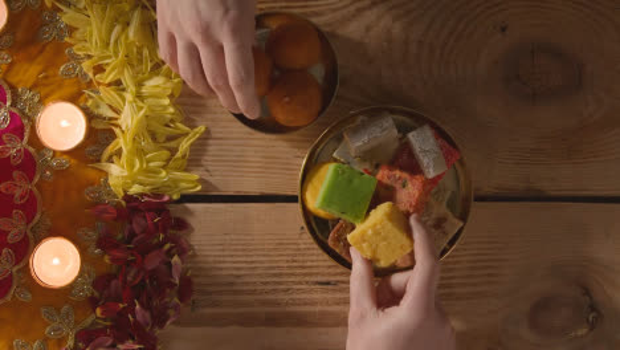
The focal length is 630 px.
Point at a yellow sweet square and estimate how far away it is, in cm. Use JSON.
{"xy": [383, 235], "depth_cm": 49.7}
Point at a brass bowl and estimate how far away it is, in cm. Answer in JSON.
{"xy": [403, 126], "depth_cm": 54.0}
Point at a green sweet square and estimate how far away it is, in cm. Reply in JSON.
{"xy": [346, 192], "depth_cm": 50.4}
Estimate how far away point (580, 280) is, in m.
0.57
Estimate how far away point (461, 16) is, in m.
0.56
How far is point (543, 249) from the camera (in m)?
0.57
